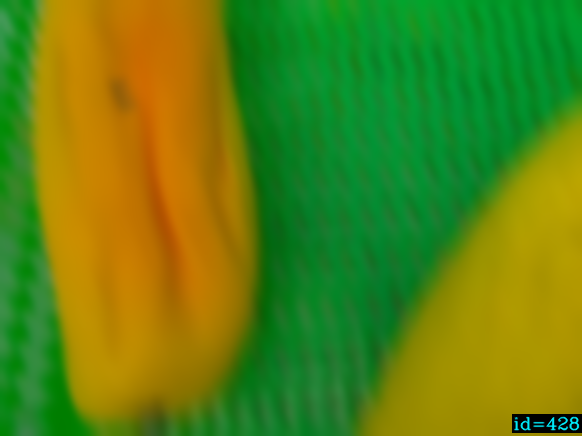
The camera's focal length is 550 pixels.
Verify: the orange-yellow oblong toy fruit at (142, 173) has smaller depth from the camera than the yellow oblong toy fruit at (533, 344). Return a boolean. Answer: False
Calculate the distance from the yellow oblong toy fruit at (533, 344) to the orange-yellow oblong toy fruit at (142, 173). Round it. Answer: Roughly 9 centimetres.
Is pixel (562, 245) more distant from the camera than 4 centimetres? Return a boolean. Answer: True
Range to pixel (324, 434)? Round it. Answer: Approximately 15 centimetres.
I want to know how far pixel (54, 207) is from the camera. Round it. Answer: 13 centimetres.
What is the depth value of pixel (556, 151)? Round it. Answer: 11 centimetres from the camera.
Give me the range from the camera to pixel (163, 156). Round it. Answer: I'd say 13 centimetres.
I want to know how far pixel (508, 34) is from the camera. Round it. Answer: I'd estimate 17 centimetres.
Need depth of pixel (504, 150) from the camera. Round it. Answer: Close to 16 centimetres.
